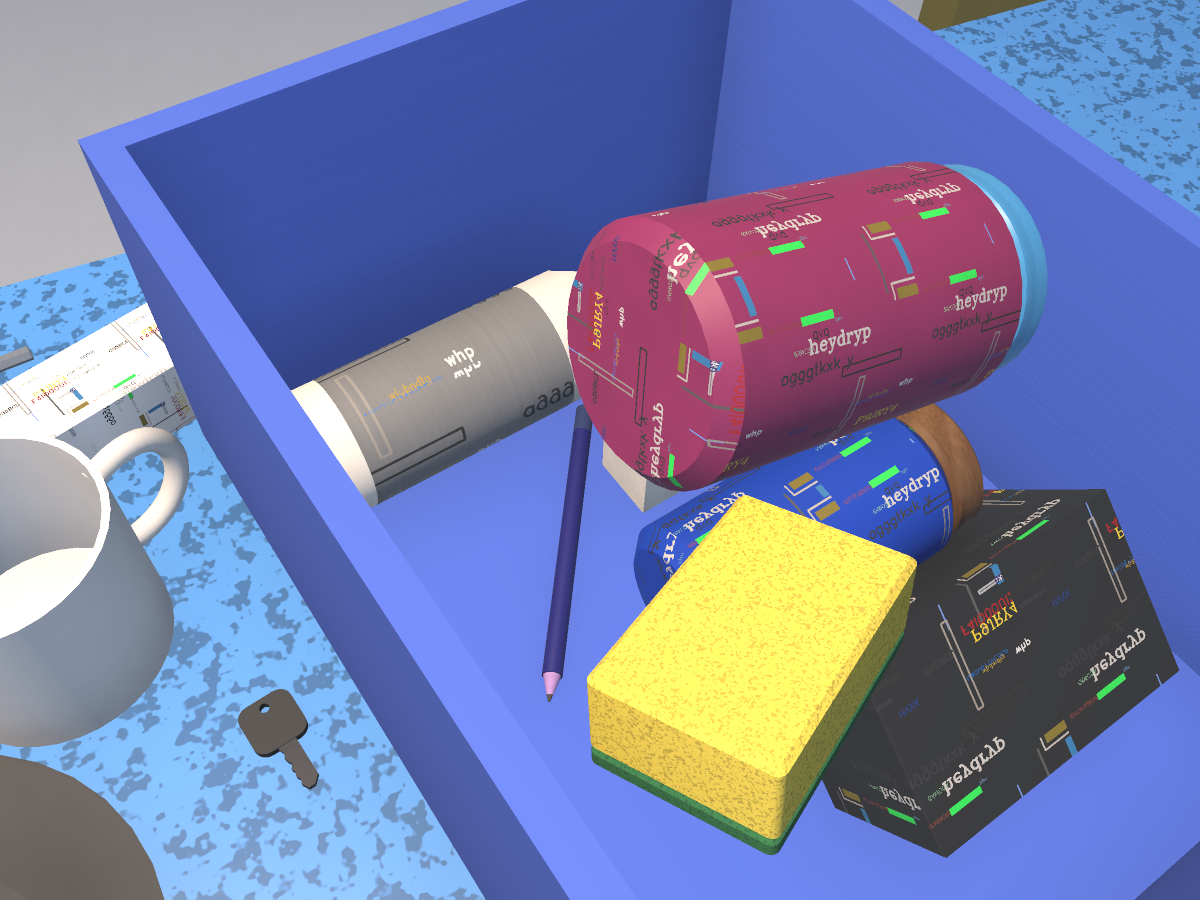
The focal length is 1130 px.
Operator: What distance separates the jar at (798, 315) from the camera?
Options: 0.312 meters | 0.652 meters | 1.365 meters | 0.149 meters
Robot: 0.312 meters
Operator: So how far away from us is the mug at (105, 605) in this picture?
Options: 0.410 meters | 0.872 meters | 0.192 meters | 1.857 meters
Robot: 0.410 meters
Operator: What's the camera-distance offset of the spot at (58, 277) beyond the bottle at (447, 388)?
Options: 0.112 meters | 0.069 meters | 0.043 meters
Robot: 0.112 meters
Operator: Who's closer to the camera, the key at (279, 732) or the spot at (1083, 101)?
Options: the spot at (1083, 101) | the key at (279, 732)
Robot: the key at (279, 732)
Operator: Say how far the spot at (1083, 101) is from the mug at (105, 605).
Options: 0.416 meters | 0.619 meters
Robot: 0.619 meters
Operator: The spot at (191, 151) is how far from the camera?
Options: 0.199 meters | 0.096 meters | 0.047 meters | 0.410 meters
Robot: 0.410 meters
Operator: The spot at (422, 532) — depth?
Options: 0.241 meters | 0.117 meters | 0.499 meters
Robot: 0.499 meters
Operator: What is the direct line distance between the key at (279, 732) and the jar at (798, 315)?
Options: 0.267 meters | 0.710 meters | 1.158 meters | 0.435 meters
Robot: 0.267 meters
